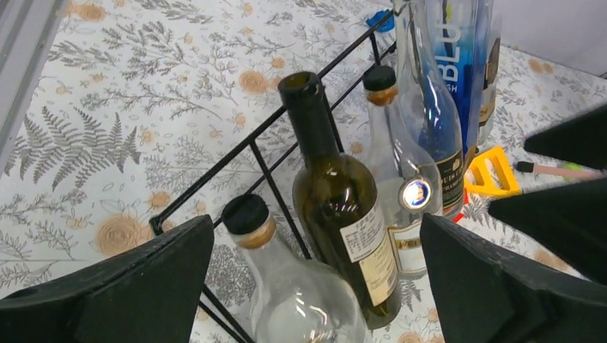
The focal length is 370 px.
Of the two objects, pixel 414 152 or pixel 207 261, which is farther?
pixel 414 152

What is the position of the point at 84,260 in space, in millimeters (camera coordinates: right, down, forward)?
(-220, 90, 381)

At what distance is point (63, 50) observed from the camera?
0.462m

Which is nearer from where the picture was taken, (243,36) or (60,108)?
(60,108)

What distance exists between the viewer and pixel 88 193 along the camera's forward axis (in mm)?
407

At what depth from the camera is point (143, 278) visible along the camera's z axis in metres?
0.092

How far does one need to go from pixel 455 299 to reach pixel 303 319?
184mm

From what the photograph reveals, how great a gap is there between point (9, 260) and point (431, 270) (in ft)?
1.318

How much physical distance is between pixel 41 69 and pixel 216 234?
284mm

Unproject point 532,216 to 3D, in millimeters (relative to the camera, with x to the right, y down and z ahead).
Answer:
(128, 25, 198)

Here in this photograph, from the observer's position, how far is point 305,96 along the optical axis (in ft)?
0.825

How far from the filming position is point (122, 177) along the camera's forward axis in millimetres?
424

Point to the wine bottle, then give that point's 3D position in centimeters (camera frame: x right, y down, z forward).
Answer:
(343,214), at (3.3, 3.5, 29.5)

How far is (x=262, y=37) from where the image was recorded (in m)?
0.567

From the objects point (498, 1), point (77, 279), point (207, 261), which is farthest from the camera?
point (498, 1)

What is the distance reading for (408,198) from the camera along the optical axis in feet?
1.138

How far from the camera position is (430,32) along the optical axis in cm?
41.6

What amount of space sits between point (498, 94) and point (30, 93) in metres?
0.742
